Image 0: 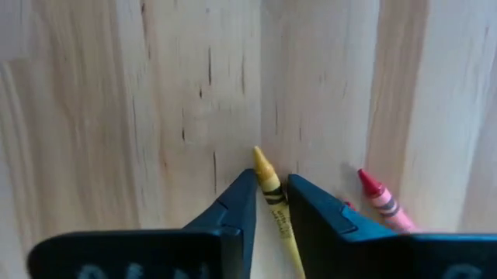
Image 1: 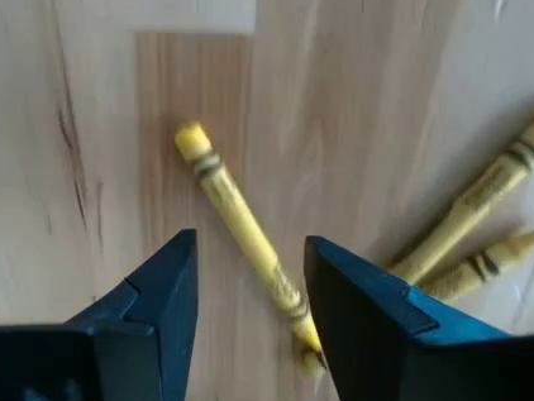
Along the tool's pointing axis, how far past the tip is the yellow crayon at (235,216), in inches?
0.7
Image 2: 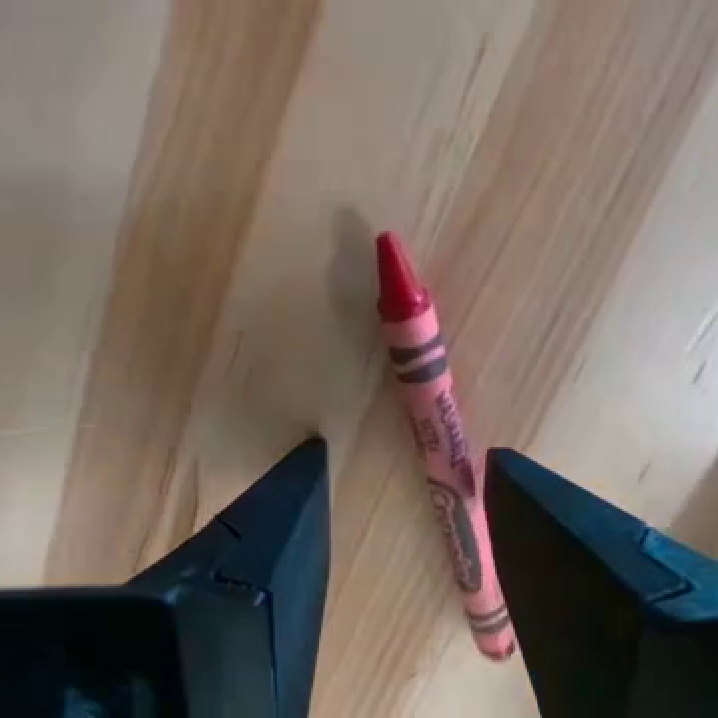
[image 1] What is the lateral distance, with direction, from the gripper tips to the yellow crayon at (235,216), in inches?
0.3 left
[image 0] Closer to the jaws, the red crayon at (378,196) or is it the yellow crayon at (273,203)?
yellow crayon
